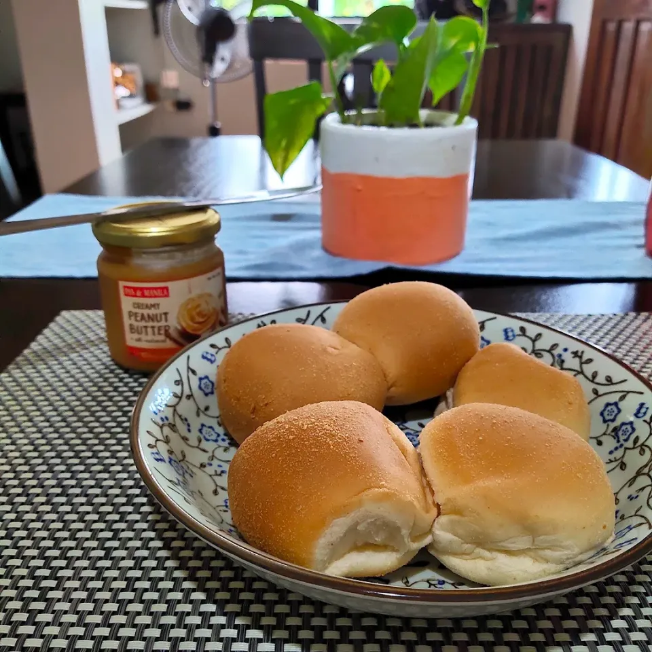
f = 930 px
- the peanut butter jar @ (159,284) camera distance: 487 mm
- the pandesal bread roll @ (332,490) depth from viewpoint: 368 mm
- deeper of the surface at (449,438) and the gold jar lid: the gold jar lid
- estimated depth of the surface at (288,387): 430 mm
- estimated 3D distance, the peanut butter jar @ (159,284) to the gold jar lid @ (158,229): 29 mm
